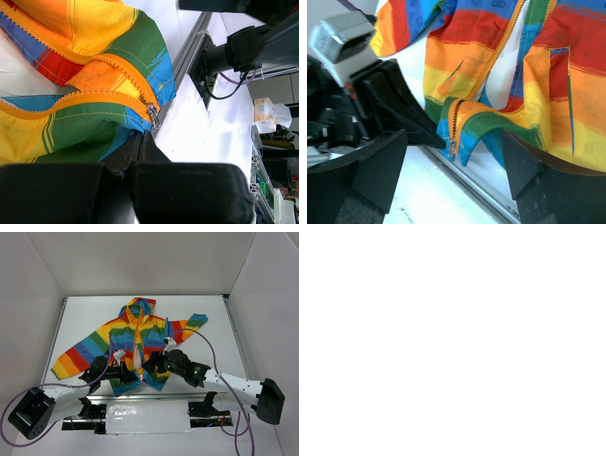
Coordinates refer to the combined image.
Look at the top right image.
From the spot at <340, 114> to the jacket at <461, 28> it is 29.5 cm.
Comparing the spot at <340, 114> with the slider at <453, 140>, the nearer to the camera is the slider at <453, 140>.
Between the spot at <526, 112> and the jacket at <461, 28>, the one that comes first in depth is the spot at <526, 112>.
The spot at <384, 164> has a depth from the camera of 10.5 cm.
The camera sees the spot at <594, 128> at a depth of 19.7 cm.
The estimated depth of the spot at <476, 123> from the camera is 19.9 cm.
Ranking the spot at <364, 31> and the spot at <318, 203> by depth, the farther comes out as the spot at <364, 31>.
